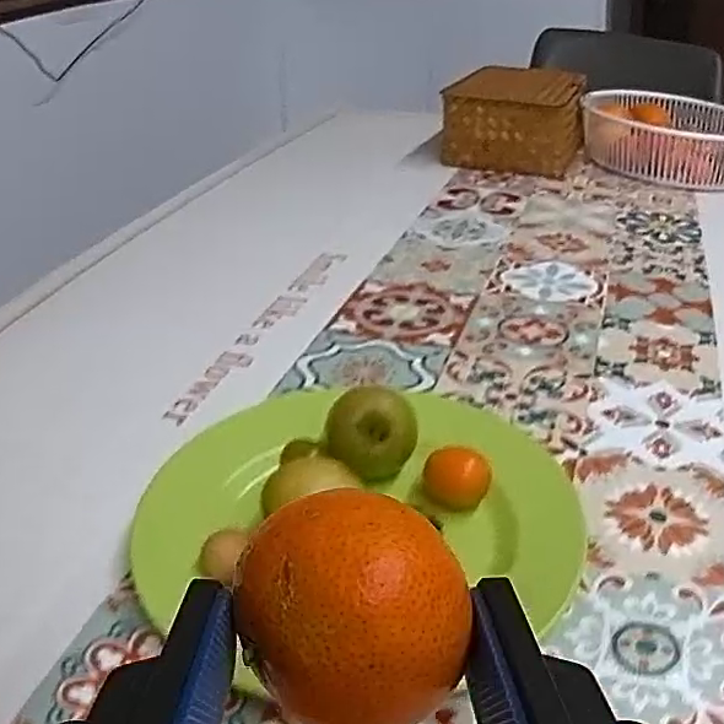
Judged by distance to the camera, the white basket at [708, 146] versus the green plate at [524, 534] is farther.
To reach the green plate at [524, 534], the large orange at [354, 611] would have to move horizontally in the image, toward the right.
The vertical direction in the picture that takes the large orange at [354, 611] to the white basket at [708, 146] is up.
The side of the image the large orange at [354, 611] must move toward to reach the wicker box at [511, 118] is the right.
